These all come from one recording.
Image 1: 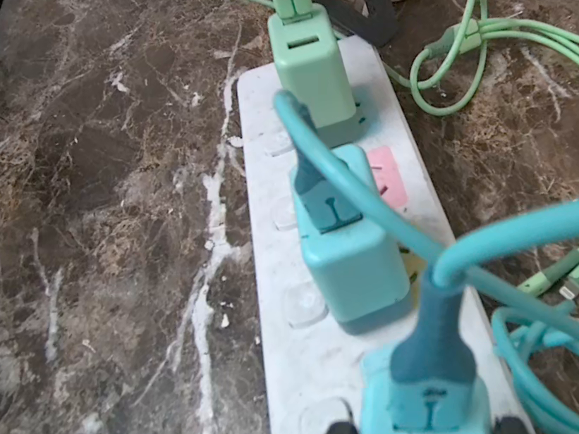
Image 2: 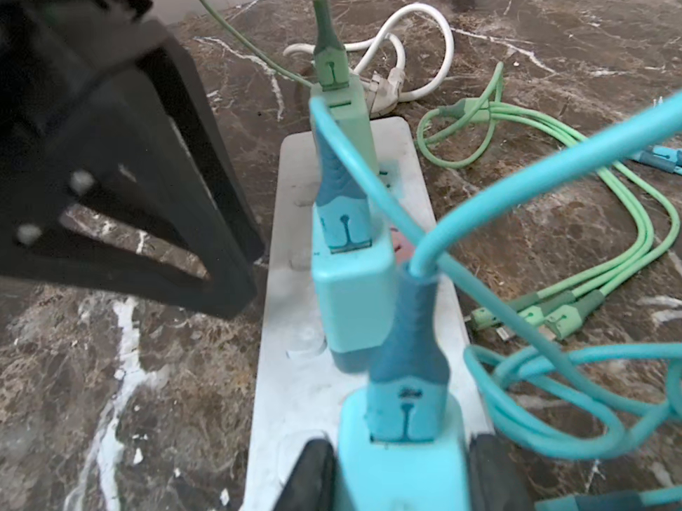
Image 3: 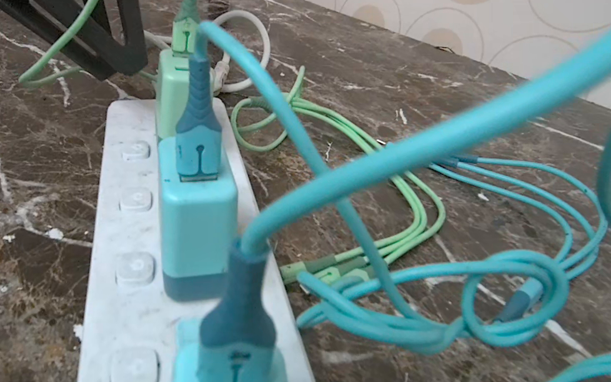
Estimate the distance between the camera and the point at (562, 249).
About 10.6 inches.

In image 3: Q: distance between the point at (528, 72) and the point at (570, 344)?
About 15.2 inches.

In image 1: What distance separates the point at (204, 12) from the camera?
About 15.2 inches.

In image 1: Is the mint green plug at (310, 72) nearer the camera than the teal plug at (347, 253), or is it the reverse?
The teal plug.

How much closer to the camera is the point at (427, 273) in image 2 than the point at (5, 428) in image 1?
6.7 inches.

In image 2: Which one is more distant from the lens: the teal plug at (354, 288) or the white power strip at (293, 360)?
The white power strip.

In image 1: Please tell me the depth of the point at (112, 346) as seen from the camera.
About 9.6 inches.

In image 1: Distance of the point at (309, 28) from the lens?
About 7.7 inches.

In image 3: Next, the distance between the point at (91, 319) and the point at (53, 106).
About 9.0 inches.

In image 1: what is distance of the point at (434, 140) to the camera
About 9.4 inches.

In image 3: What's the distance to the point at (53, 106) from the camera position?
About 11.8 inches.

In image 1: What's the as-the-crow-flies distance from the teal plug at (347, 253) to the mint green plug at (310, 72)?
About 3.2 inches.

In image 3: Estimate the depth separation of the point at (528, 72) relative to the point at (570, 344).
About 12.2 inches.

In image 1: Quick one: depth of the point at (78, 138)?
About 13.6 inches.

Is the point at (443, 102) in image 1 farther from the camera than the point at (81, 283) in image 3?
Yes.

